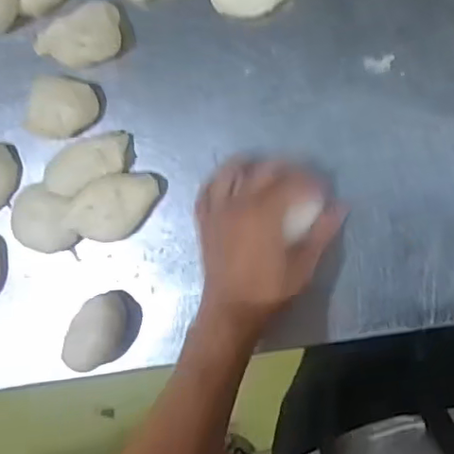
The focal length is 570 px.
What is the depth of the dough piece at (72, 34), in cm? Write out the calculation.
Endpoints: (35, 38), (123, 38)
Physical size ≈ 7.5 cm
Size in the image = 123 - 35 = 88 px
Depth = focal length × physical size / size in the image = 570 × 7.5 / 88 = 48.6 cm
